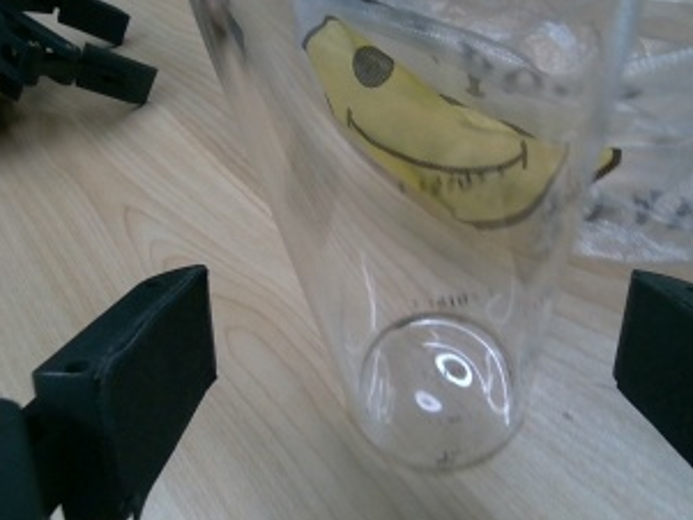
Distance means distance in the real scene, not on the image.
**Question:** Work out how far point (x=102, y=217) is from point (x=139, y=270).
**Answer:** 0.045 m

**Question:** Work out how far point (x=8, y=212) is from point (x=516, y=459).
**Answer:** 0.264 m

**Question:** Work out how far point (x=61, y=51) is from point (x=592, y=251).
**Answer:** 0.268 m

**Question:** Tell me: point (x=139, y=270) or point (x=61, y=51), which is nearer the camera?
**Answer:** point (x=139, y=270)

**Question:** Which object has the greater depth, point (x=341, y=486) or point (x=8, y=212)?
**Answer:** point (x=8, y=212)

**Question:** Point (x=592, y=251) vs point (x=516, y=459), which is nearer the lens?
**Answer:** point (x=516, y=459)

